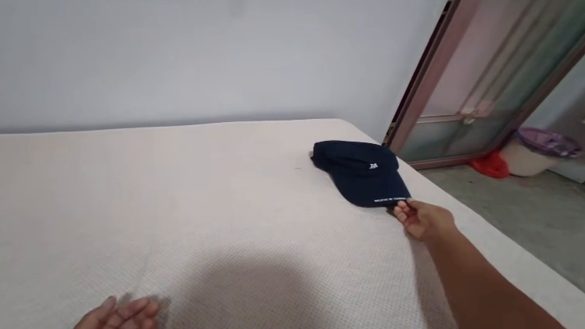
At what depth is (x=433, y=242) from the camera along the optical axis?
0.40m

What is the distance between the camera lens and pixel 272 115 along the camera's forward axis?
0.86 m

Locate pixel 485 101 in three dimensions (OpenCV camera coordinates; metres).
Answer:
(0.845, -0.379, 1.150)

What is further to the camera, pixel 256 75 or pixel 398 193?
pixel 256 75

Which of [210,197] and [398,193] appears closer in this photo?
[210,197]

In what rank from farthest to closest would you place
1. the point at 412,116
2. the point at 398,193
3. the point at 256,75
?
the point at 412,116 → the point at 256,75 → the point at 398,193

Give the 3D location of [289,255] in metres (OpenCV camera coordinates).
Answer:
(-0.008, 0.192, 0.415)

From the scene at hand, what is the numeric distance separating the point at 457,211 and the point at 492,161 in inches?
47.04

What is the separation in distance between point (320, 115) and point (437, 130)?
0.66 meters

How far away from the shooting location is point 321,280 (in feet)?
1.27

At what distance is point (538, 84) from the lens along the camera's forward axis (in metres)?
1.20

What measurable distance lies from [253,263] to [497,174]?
1570mm

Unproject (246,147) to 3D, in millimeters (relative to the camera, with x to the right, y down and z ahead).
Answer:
(-122, -62, 627)

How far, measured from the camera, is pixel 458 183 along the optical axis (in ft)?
4.49

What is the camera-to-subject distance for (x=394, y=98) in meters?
0.99

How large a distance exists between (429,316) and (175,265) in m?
0.36

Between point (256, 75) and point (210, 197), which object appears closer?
point (210, 197)

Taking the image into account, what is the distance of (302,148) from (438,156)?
1.10m

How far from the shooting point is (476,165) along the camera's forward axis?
1471 millimetres

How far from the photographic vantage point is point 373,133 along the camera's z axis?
3.612 ft

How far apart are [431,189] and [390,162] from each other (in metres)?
0.13

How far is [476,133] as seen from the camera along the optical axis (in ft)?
4.38

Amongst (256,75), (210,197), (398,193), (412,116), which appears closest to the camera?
(210,197)
